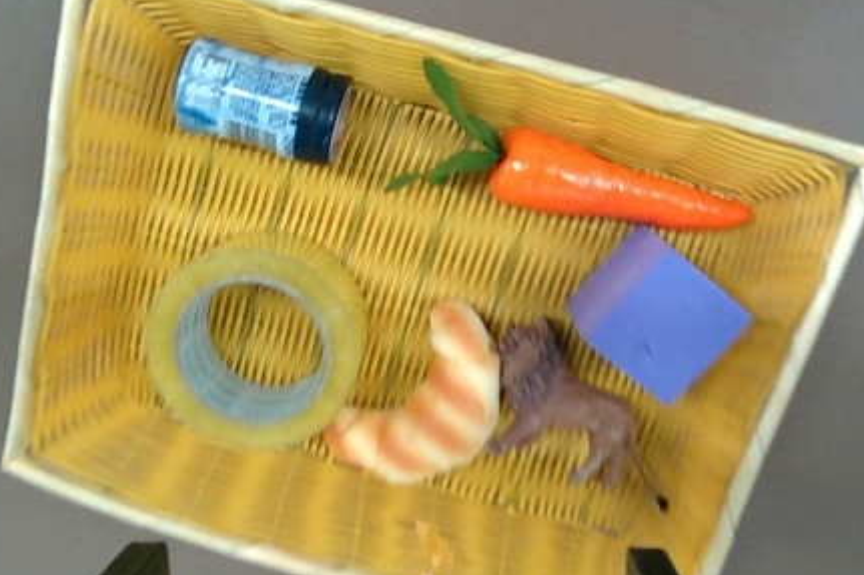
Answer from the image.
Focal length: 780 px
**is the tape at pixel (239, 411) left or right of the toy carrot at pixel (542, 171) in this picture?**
Left

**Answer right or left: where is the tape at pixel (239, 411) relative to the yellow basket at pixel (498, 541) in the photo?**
Left

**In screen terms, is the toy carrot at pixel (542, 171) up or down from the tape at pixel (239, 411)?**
Up

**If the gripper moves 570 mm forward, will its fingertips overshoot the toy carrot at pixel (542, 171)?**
Yep

